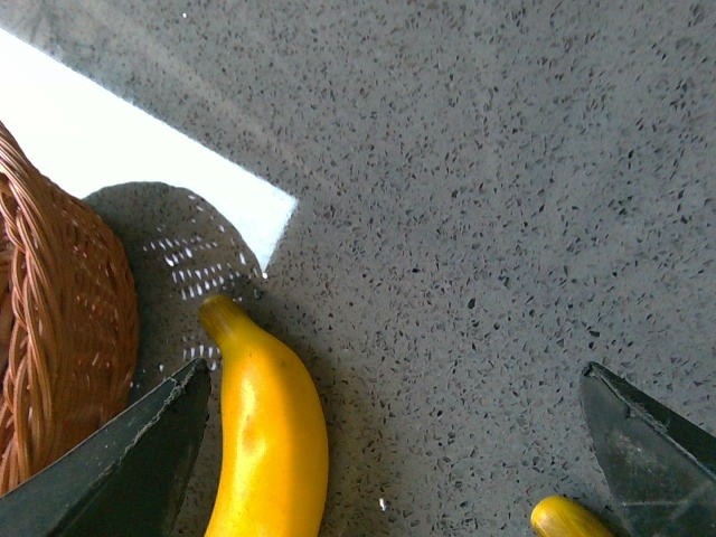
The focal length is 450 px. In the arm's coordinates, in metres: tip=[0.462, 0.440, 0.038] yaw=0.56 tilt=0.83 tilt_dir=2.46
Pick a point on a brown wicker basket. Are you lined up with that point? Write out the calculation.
Brown wicker basket: at (68, 297)
Going straight down, the gripper lands at: (442, 379)
Gap right in the picture ≈ -0.127 m
Gap up in the picture ≈ 0.028 m
Picture right, in the arm's axes = (cos(yaw), sin(yaw)) = (cos(0.56), sin(0.56)) = (0.847, 0.531)
Picture up, in the arm's axes = (-sin(yaw), cos(yaw)) = (-0.531, 0.847)
Move = gap right × picture right + gap up × picture up = -0.127 × (0.847, 0.531) + 0.028 × (-0.531, 0.847) = (-0.122, -0.044) m
Goal = tip + move = (0.462, 0.440) + (-0.122, -0.044) = (0.340, 0.396) m
Distance to move = √((-0.122)² + (-0.044)²) = 0.130 m
Lined up (within 0.02 m)? 0.130 ≥ 0.02, so no
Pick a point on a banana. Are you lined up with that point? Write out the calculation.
Banana: at (274, 458)
Going straight down, the gripper lands at: (442, 379)
Gap right in the picture ≈ -0.054 m
Gap up in the picture ≈ -0.028 m
Picture right, in the arm's axes = (cos(yaw), sin(yaw)) = (cos(0.56), sin(0.56)) = (0.847, 0.531)
Picture up, in the arm's axes = (-sin(yaw), cos(yaw)) = (-0.531, 0.847)
Move = gap right × picture right + gap up × picture up = -0.054 × (0.847, 0.531) + (-0.028) × (-0.531, 0.847) = (-0.031, -0.052) m
Goal = tip + move = (0.462, 0.440) + (-0.031, -0.052) = (0.431, 0.388) m
Distance to move = √((-0.031)² + (-0.052)²) = 0.061 m
Lined up (within 0.02 m)? 0.061 ≥ 0.02, so no
